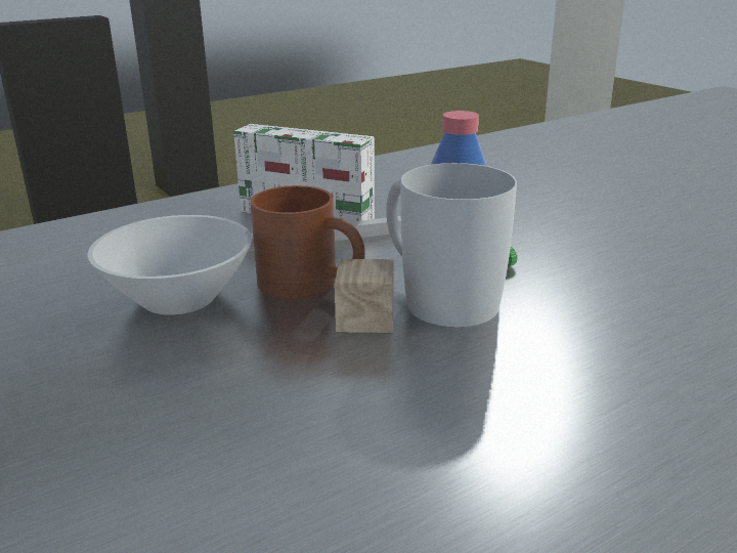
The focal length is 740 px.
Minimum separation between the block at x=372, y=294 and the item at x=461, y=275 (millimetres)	7 millimeters
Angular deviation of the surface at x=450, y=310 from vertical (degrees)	6 degrees
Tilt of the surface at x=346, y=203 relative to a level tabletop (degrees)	90 degrees
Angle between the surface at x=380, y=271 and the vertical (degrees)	90 degrees
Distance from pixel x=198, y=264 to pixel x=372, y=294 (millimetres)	185 millimeters
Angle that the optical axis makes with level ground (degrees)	26 degrees
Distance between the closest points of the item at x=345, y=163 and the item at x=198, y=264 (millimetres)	129 millimeters
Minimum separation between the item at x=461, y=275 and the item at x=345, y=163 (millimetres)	97 millimeters
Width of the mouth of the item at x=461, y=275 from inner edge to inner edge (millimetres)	86 millimeters
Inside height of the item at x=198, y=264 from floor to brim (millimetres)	47 millimeters
